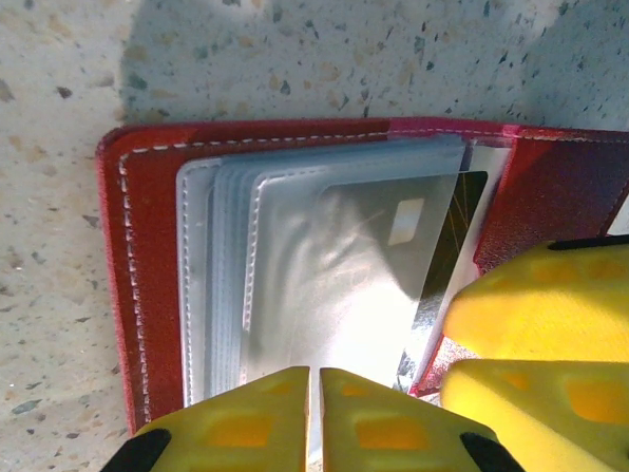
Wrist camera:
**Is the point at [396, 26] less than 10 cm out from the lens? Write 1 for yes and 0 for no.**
1

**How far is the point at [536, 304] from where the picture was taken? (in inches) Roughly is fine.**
4 in

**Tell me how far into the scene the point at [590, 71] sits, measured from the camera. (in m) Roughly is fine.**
0.13 m

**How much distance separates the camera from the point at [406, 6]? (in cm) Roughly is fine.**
8 cm

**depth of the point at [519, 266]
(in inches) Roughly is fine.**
5 in

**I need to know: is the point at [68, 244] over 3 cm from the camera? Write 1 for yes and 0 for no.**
1

